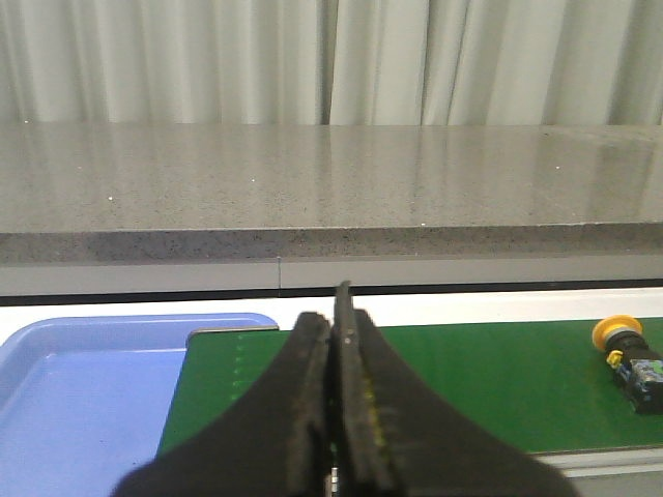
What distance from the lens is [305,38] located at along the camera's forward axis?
100.2 centimetres

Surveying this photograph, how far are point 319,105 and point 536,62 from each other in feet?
1.498

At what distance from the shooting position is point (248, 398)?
0.249 feet

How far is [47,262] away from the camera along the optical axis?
22.82 inches

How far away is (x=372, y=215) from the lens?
637 mm

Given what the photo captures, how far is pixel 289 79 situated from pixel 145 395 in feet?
2.412

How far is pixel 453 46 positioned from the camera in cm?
103.3

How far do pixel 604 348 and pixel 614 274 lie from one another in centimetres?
29.2

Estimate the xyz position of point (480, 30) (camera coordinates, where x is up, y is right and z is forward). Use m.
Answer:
(0.396, 0.297, 1.032)

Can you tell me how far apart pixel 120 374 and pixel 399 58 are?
2.616 feet

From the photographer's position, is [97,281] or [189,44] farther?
[189,44]

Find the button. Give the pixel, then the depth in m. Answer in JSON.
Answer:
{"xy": [614, 358], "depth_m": 0.397}

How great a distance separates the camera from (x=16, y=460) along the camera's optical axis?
0.394 metres

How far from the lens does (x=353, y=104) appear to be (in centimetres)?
107.0

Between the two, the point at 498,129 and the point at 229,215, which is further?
the point at 498,129

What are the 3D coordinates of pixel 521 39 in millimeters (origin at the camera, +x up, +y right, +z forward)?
(382, 385, 1045)

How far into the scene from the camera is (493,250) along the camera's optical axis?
0.632 meters

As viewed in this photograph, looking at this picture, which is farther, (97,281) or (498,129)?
(498,129)
